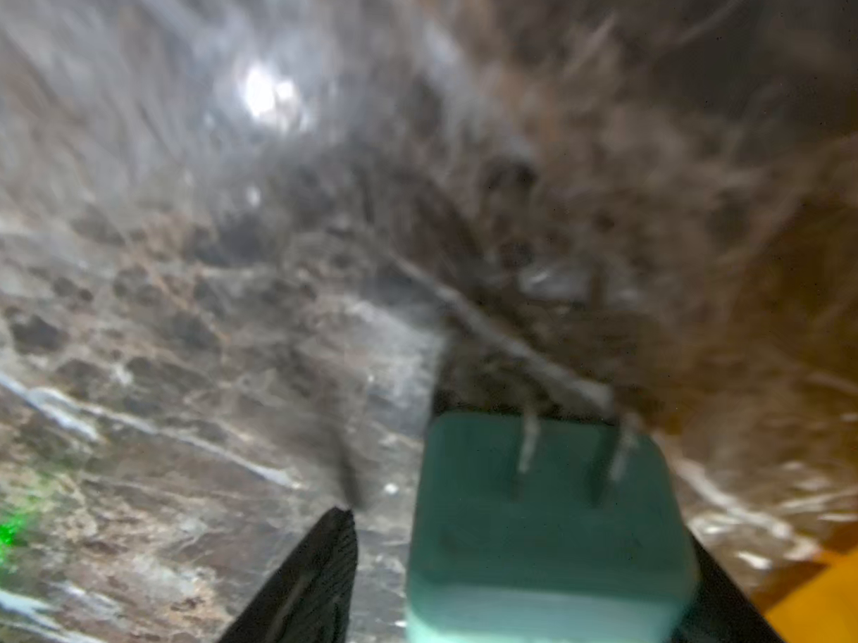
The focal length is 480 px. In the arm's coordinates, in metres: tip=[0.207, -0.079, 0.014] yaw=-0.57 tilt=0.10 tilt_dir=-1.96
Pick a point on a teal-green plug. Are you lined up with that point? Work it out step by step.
Teal-green plug: at (546, 544)
Spot straight below the gripper: (492, 529)
Gap right in the picture ≈ 0.007 m
Gap up in the picture ≈ 0.025 m, ignoring height (the point only appears below the landing spot because of the viewpoint)
Picture right, in the arm's axes = (cos(yaw), sin(yaw)) = (cos(-0.57), sin(-0.57)) = (0.842, -0.540)
Picture up, in the arm's axes = (-sin(yaw), cos(yaw)) = (0.540, 0.842)
Move = gap right · picture right + gap up · picture up = 0.007 · (0.842, -0.540) + 0.025 · (0.540, 0.842) = (0.019, 0.017) m
Target = tip + move = (0.207, -0.079) + (0.019, 0.017) = (0.226, -0.062) m
Distance to move = √(0.019² + 0.017²) = 0.025 m
Lined up (within 0.02 m)? 0.025 ≥ 0.02, so no
